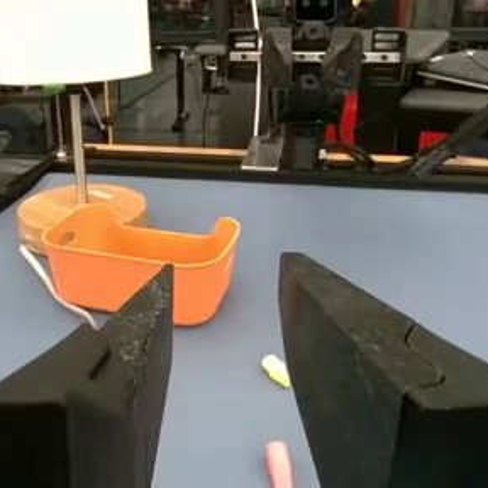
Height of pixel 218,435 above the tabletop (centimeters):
0.0
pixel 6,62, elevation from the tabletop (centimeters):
18.5
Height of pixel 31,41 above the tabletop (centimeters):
20.4
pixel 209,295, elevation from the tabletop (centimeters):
2.7
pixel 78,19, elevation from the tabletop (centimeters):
22.1
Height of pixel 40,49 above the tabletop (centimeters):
19.7
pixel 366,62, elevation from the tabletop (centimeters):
17.1
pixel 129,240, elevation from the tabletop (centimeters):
3.1
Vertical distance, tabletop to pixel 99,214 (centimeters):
4.9
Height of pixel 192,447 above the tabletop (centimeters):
0.0
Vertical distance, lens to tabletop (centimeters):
24.8
